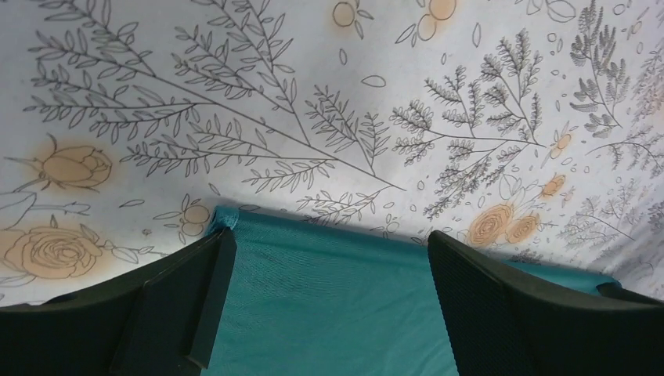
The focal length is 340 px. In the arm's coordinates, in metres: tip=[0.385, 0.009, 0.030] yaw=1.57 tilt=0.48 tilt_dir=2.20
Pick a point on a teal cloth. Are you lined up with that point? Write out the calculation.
Teal cloth: at (333, 313)
Where the gripper would land: (313, 209)
Offset right in the picture ≈ 0.011 m
Offset up in the picture ≈ -0.088 m
Picture right, in the arm's axes = (cos(yaw), sin(yaw)) = (cos(1.57), sin(1.57)) = (0.001, 1.000)
Picture up, in the arm's axes = (-sin(yaw), cos(yaw)) = (-1.000, 0.001)
Move = offset right · picture right + offset up · picture up = 0.011 · (0.001, 1.000) + (-0.088) · (-1.000, 0.001) = (0.088, 0.011) m
Goal = tip + move = (0.385, 0.009) + (0.088, 0.011) = (0.473, 0.020) m
Length of the move = √(0.088² + 0.011²) = 0.089 m
Lined up (within 0.02 m)? 0.089 ≥ 0.02, so no
